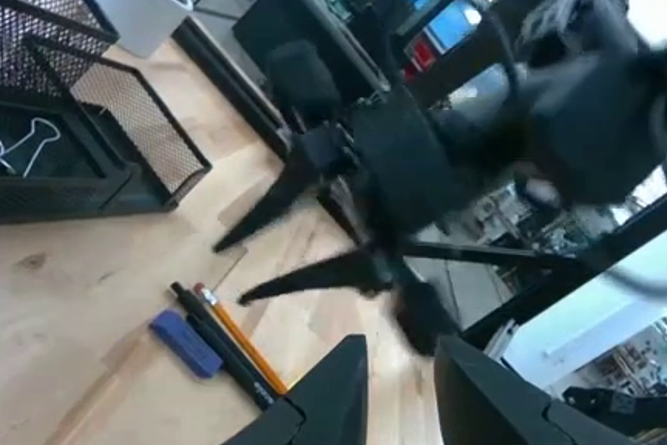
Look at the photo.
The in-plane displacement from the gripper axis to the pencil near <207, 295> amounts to 12.2 cm left and 8.9 cm down.
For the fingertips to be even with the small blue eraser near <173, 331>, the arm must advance 18.6 cm.
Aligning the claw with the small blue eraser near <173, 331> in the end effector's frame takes 12.7 cm left and 8.9 cm down.
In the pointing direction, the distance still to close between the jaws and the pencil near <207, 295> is 24.4 cm.
